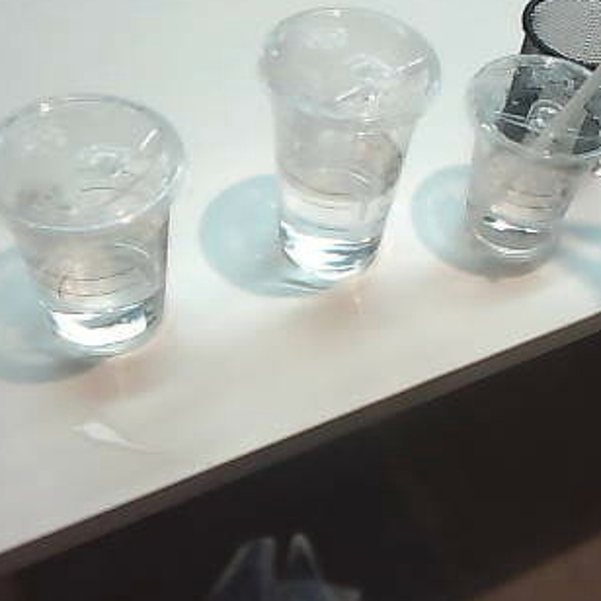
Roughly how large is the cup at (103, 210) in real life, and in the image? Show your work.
Actual size: about 13.8 cm
Edges: (46, 101), (161, 318)
Size in pixels = sqrt((161 - 46)^2 + (318 - 101)^2) = 246 px
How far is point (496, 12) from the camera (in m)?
0.773
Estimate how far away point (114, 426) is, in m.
0.471
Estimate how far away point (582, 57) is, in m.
0.594
